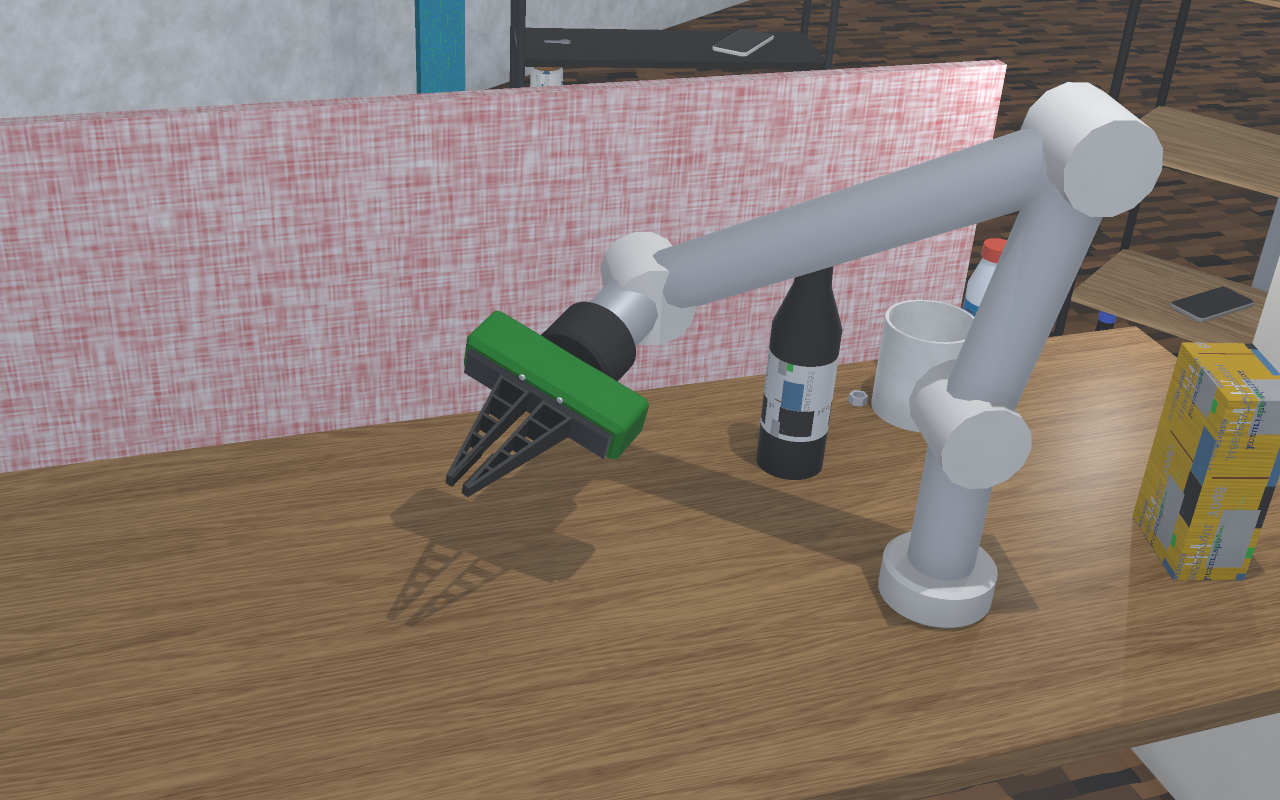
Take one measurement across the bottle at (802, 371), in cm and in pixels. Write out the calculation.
True size ≈ 5.9 cm
Opposite edges: (767, 367), (835, 376)
Apparent size = √((835 - 767)² + (376 - 367)²) = 69 px
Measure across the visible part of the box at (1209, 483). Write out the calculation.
True size ≈ 19.9 cm
Opposite edges: (1182, 579), (1249, 343)
Apparent size = √((1249 - 1182)² + (579 - 343)²) = 245 px
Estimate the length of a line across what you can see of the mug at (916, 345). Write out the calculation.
True size ≈ 12.7 cm
Opposite edges: (885, 420), (936, 301)
Apparent size = √((936 - 885)² + (420 - 301)²) = 129 px
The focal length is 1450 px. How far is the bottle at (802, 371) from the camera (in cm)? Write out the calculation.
Distance from the camera = focal length × true size / apparent size = 1450 × 5.9 / 69 = 124.0 cm
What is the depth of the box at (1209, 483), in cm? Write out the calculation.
Distance from the camera = focal length × true size / apparent size = 1450 × 19.9 / 245 = 117.8 cm
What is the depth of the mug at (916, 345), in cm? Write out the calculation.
Distance from the camera = focal length × true size / apparent size = 1450 × 12.7 / 129 = 142.8 cm
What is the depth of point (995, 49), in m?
4.761
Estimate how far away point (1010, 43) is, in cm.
483.0
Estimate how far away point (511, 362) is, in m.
1.083
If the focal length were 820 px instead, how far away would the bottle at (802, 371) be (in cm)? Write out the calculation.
Distance from the camera = focal length × true size / apparent size = 820 × 5.9 / 69 = 70.1 cm
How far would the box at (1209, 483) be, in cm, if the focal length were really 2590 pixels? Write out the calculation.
Distance from the camera = focal length × true size / apparent size = 2590 × 19.9 / 245 = 210.4 cm
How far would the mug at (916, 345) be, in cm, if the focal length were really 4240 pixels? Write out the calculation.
Distance from the camera = focal length × true size / apparent size = 4240 × 12.7 / 129 = 417.4 cm
